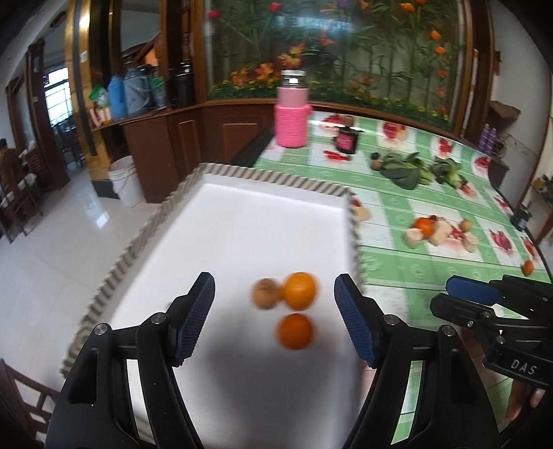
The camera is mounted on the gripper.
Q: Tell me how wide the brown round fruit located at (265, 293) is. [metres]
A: 0.026 metres.
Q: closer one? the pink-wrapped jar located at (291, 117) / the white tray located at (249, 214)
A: The white tray.
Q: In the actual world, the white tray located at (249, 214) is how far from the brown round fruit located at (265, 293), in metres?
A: 0.132 metres.
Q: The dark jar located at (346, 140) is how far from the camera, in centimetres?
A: 45.6 centimetres.
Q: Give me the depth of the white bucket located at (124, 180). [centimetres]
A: 139.5 centimetres.
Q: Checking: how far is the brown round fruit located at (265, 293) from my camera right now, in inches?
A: 6.8 inches.
